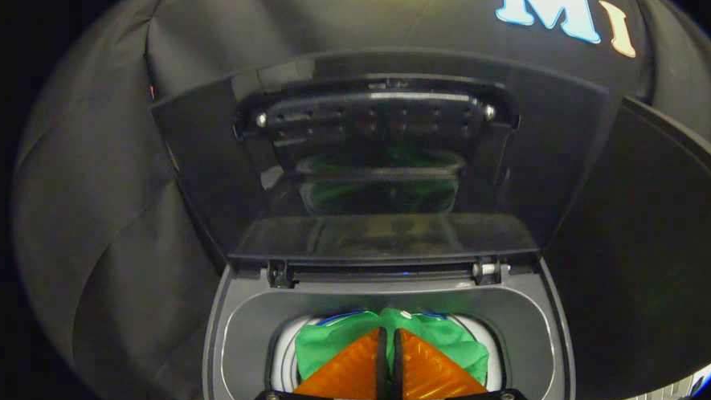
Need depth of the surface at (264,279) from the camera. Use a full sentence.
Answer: The camera is separated from the surface at (264,279) by 26.8 centimetres.
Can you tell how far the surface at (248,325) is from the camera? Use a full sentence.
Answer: The surface at (248,325) lies at roughly 22.6 centimetres from the camera.
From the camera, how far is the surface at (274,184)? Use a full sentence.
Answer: In this image, the depth of the surface at (274,184) is roughly 21.6 centimetres.
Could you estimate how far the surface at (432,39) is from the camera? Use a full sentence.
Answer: From where the picture was taken, the surface at (432,39) is about 49.5 centimetres away.
